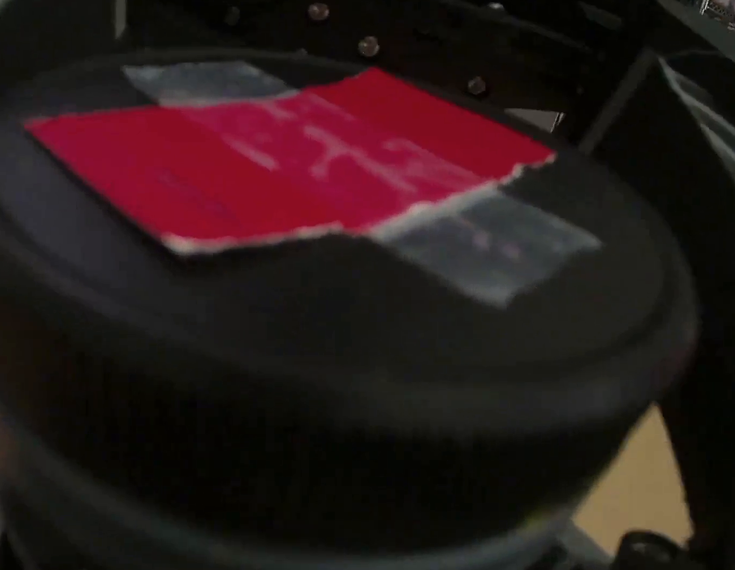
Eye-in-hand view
(1) In this picture, how far from the camera is the point at (304, 35), in centimeters?
Solution: ~11.5 cm
(2) how far between the point at (596, 511) and the point at (654, 457)
Give it in centimeters.
Solution: ~3.3 cm
(3) Quick one: depth of the point at (596, 511), in centimeters?
Solution: ~13.1 cm
